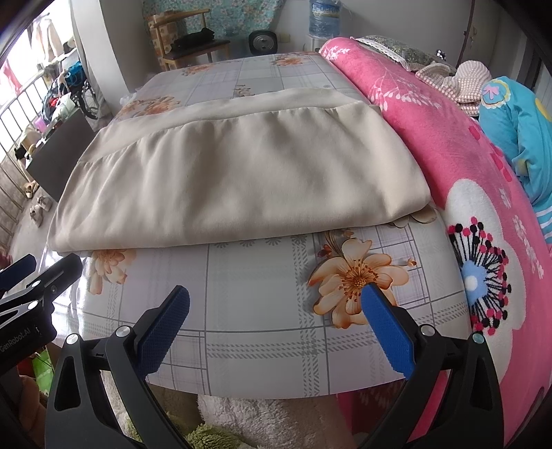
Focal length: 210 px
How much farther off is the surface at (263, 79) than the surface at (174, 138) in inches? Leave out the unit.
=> 7.1
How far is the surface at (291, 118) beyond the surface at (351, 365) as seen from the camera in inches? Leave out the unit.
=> 3.4
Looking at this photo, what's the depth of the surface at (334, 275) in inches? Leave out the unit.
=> 7.2
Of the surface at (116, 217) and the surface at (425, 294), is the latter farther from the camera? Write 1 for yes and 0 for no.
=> 0
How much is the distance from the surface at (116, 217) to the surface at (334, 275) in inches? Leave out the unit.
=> 9.3
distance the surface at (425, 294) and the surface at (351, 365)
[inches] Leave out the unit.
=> 3.7
